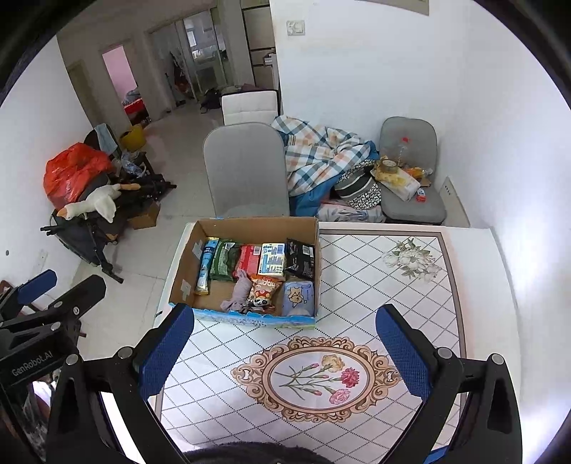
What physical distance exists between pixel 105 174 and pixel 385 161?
214.8cm

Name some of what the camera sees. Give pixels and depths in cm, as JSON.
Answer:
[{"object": "black pack", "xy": [302, 262], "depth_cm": 54.7}, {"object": "blue tube pack", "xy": [205, 266], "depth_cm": 57.9}, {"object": "green pack", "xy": [223, 261], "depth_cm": 56.4}, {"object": "shallow cardboard box", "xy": [186, 264], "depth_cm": 52.9}, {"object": "crumpled mauve cloth", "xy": [239, 291], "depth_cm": 52.0}, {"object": "patterned table", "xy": [385, 296], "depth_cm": 51.4}]

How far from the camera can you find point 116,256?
1604 mm

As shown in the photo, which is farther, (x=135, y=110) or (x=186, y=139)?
(x=135, y=110)

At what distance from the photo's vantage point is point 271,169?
3.116ft

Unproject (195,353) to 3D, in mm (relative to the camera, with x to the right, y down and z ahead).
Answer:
(-224, 285, 477)

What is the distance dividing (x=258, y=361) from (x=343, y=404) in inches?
8.93

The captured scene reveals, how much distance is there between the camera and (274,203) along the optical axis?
1.067m

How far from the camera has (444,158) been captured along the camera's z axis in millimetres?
980

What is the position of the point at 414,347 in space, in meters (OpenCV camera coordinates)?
(0.053, 0.043, 0.070)

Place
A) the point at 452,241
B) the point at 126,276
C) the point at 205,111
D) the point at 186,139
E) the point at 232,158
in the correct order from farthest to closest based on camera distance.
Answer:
the point at 205,111
the point at 186,139
the point at 126,276
the point at 232,158
the point at 452,241

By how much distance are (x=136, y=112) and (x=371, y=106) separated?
497.0cm

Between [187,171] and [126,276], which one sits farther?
[187,171]

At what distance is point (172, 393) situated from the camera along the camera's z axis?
41.4cm

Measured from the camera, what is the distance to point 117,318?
127.3 cm

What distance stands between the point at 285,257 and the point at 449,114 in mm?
1258

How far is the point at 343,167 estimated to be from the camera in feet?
3.347

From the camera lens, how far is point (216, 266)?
56.5 centimetres
